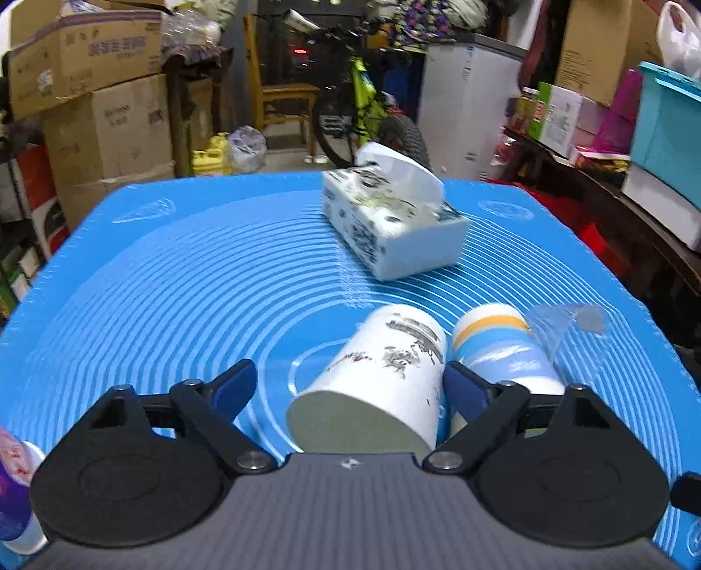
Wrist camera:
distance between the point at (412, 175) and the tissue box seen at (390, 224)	4.8 cm
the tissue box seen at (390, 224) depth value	25.0 cm
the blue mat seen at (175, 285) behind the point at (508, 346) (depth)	10.4 cm
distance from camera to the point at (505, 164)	111.5 cm
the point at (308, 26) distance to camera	101.1 cm
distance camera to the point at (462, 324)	18.1 cm
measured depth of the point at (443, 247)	27.4 cm
